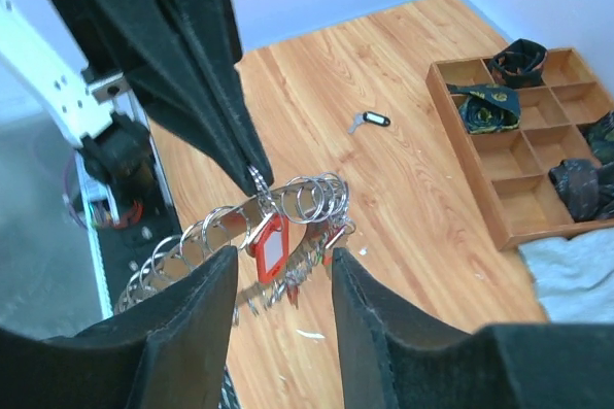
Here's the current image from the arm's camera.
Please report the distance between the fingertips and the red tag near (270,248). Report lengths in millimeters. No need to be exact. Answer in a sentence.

Measured from the fingertips, the red tag near (270,248) is 38 mm away.

